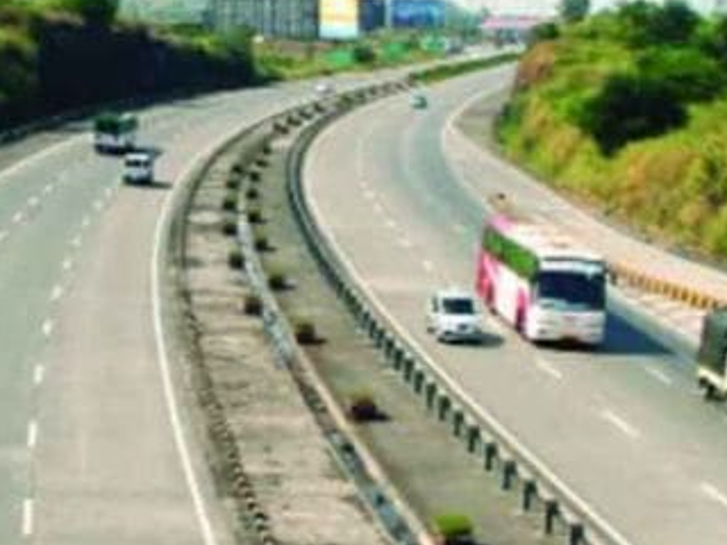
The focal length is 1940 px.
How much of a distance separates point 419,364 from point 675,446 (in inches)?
392

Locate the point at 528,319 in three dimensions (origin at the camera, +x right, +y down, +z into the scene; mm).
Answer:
(5141, 1448, 61280)

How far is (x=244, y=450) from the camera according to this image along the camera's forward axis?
46.5m

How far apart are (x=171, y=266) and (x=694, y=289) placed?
19897 mm

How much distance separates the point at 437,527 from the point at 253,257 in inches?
1448

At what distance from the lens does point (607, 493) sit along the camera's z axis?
4378 cm

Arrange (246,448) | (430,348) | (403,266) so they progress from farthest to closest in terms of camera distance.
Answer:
1. (403,266)
2. (430,348)
3. (246,448)

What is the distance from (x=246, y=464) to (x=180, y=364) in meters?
11.9

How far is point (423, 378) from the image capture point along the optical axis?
54147mm

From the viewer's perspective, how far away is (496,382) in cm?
5558

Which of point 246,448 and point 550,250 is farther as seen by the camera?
point 550,250

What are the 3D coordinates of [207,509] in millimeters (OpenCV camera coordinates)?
(-3284, 4989, 40952)

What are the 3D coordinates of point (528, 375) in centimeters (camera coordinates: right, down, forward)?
(476, 299, 5682)

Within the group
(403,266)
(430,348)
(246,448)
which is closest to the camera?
(246,448)

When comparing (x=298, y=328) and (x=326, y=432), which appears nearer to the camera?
(x=326, y=432)

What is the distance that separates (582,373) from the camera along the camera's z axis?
57.4m

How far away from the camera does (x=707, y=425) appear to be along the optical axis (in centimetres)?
5125

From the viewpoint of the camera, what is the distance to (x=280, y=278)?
240ft

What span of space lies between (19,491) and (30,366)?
13.8m

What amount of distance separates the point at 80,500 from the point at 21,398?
1027 centimetres

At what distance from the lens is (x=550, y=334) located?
198ft

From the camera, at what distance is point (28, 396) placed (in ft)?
168

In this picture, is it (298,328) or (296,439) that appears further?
(298,328)
